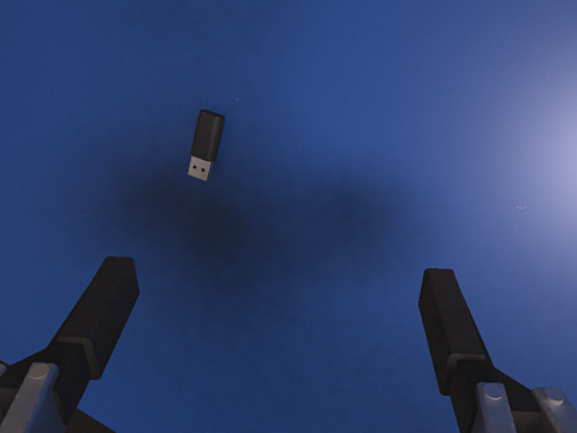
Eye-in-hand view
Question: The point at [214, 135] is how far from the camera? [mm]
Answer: 277

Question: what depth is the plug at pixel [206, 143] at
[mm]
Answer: 279

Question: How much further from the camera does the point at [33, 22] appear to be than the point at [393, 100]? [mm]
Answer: 51

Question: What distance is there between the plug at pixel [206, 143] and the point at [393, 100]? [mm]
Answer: 103

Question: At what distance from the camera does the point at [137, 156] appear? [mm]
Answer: 306

